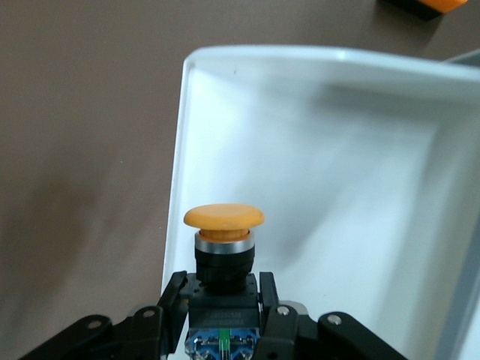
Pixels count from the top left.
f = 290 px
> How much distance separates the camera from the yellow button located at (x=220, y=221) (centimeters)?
Depth: 13.3 centimeters.
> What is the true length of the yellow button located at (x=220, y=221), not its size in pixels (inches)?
Estimated 1.4 inches.
